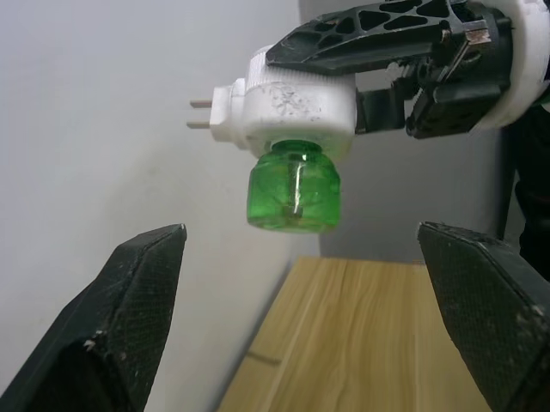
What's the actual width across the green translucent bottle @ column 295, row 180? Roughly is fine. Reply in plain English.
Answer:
A gripper closing on the green translucent bottle @ column 295, row 180 needs an opening of about 4 cm.
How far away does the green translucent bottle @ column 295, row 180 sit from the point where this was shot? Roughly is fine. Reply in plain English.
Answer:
In camera coordinates, the green translucent bottle @ column 295, row 180 has a depth of 13 cm.
